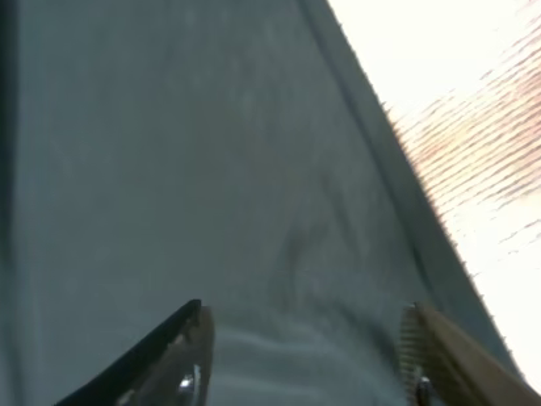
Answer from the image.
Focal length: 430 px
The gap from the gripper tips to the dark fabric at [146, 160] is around 14.6 cm.
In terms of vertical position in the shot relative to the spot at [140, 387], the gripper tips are further up.
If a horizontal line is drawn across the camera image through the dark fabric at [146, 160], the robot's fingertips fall below it.
